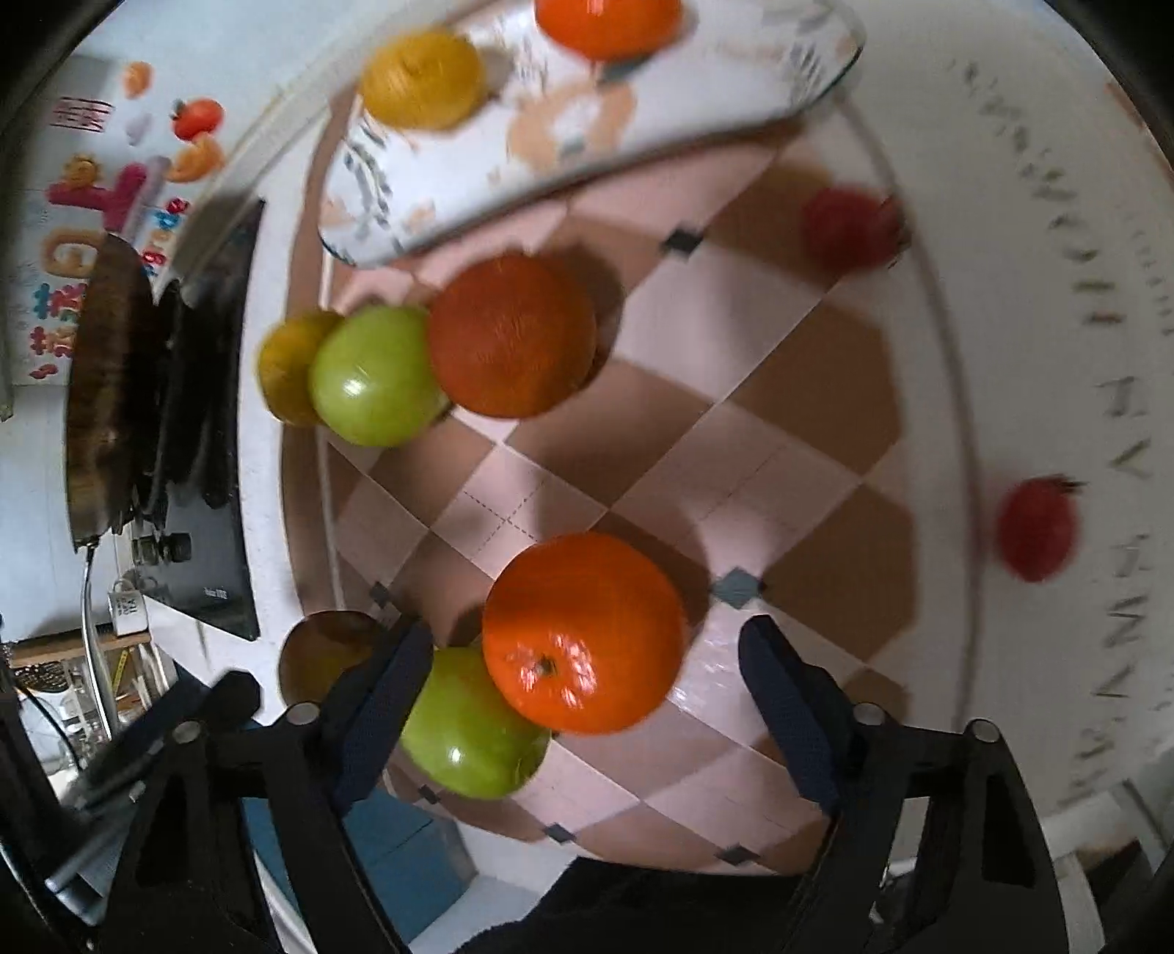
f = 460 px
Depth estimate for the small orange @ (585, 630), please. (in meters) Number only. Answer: 0.114
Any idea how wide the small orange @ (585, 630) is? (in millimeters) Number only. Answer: 59
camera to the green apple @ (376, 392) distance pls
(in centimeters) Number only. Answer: 14.5
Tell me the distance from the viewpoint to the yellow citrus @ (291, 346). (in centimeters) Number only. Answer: 16.0
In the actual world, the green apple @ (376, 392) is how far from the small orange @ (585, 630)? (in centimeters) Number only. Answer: 10.7
